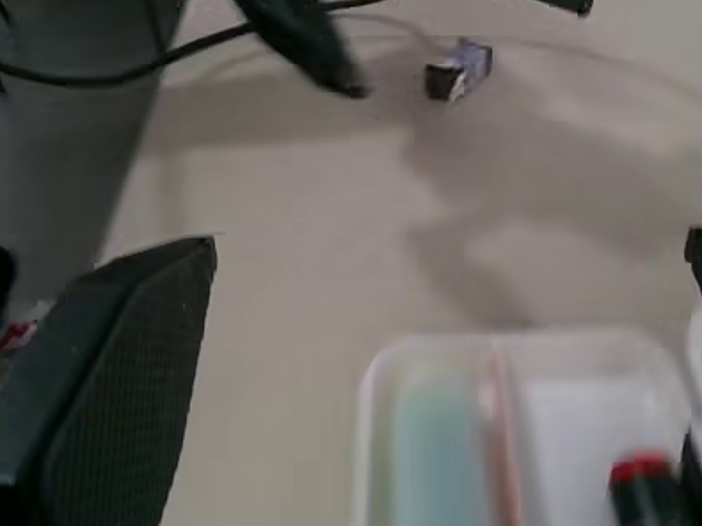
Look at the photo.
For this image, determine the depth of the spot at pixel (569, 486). Around 0.187 m
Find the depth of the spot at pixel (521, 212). Around 0.269 m
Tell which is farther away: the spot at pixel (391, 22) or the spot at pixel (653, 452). The spot at pixel (391, 22)
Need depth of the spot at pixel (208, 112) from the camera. Around 0.349 m
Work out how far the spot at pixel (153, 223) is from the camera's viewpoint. Around 0.297 m
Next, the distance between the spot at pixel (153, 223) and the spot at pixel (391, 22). Around 0.184 m
